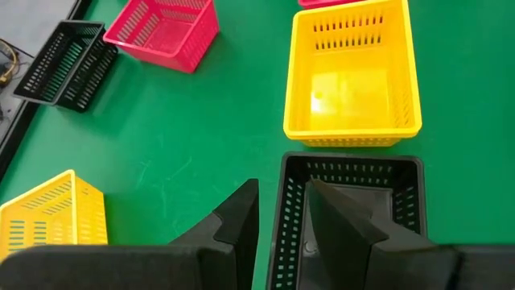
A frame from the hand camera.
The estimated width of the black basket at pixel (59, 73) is 0.119 m.
